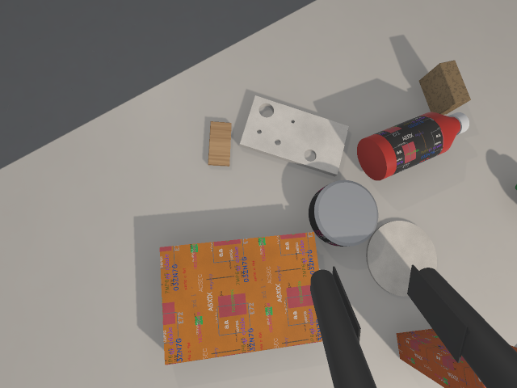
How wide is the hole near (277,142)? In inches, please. 0.3
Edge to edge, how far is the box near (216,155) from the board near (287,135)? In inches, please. 0.5
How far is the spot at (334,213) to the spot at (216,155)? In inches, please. 6.7
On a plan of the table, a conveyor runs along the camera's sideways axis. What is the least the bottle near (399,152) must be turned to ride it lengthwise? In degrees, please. 23
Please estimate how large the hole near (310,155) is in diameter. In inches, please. 0.7
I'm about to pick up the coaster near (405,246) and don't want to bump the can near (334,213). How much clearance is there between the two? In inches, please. 0.5
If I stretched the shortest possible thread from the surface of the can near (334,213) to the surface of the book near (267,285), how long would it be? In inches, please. 0.3
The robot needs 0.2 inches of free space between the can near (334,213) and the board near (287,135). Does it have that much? Yep.
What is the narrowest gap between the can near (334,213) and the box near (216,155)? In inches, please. 4.7
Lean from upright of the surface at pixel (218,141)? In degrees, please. 90
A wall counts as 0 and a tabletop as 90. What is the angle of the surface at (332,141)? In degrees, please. 90
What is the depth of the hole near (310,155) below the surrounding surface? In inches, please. 0.2
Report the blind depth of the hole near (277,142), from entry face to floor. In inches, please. 0.2
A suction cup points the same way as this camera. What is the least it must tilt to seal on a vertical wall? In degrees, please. 78
